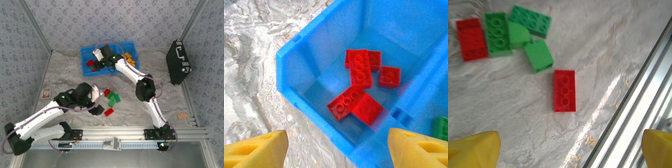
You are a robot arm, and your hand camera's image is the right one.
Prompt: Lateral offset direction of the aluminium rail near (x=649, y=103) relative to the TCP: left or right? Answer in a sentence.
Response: Relative to the end effector, the aluminium rail near (x=649, y=103) falls on the right.

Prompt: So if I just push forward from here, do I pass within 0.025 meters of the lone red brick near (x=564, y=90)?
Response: No.

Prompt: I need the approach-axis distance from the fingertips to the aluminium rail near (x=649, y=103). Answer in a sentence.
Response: The axial distance from the jaws to the aluminium rail near (x=649, y=103) is 0.182 meters.

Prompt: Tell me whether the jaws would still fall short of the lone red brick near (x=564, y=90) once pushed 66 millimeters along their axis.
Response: Yes.

